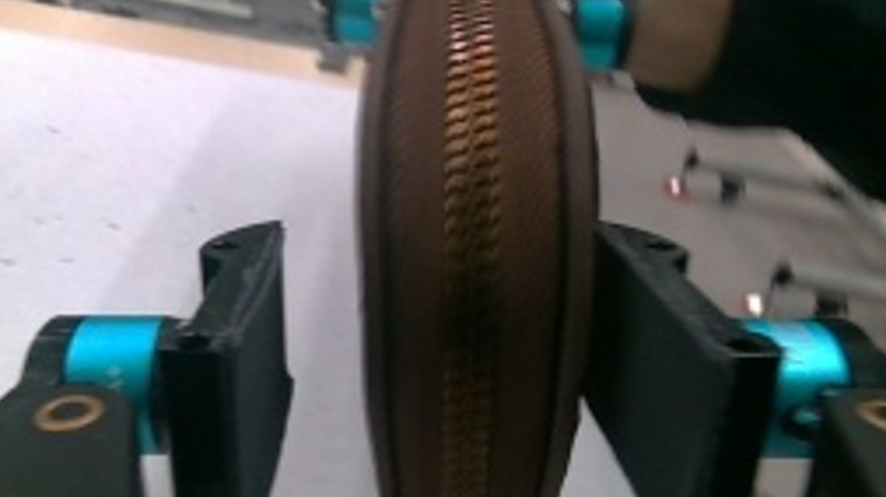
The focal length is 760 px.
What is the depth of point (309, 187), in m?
0.35
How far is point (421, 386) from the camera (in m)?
0.09
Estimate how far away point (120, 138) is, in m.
0.35
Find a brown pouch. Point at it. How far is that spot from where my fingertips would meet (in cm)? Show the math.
Where the fingertips would meet: pixel (432, 326), depth ~ 11.4 cm
Brown pouch: pixel (478, 197), depth ~ 8.6 cm
Forward = object depth - fingertip depth = 8.6 - 11.4 = -2.8 cm
Right of the fingertips ~ 0.3 cm
Down from the fingertips ~ -1.6 cm
Total distance = sqrt(forward**2 + right**2 + down**2) = sqrt((-2.8)**2 + 0.3**2 + (-1.6)**2) = 3.2 cm
